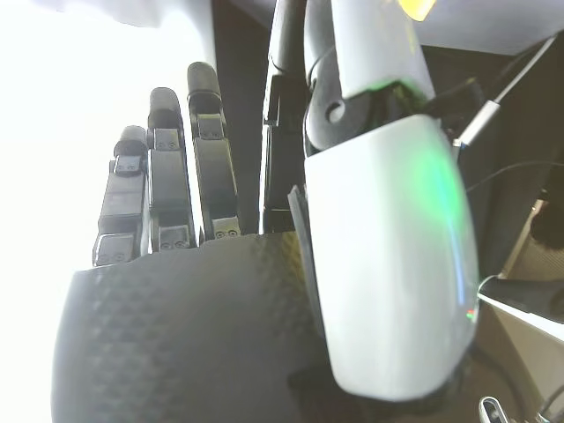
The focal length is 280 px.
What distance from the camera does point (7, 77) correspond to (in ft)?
0.956
